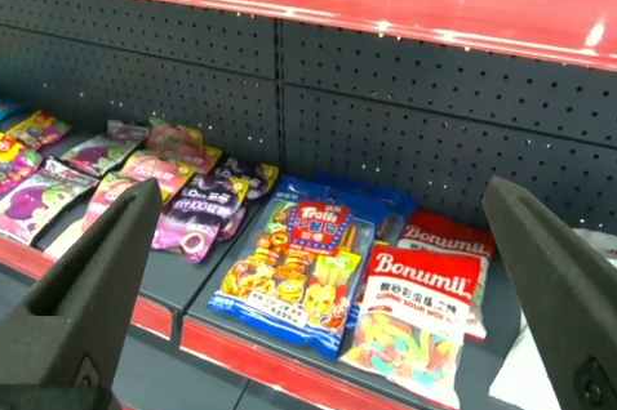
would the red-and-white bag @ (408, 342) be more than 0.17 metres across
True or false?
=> false
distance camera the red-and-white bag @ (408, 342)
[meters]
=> 0.455 metres
